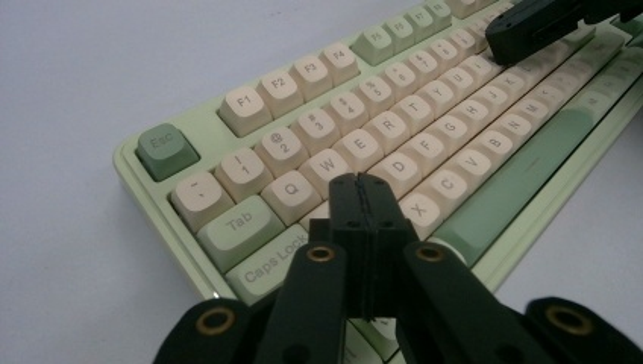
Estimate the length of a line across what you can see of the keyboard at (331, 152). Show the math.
Physical size ≈ 24.5 cm
Edges: (114, 165), (615, 136)
Size in pixels = √((615 − 114)² + (165 − 136)²) = 502 px
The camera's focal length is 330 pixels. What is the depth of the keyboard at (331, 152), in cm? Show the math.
Distance = focal length × physical size ÷ size in pixels = 330 × 24.5 ÷ 502 = 16.1 cm
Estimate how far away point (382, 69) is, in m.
0.18
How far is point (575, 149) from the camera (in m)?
0.17
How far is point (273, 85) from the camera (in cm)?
15.1
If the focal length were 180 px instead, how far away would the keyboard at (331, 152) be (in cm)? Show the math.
Distance = focal length × physical size ÷ size in pixels = 180 × 24.5 ÷ 502 = 8.8 cm
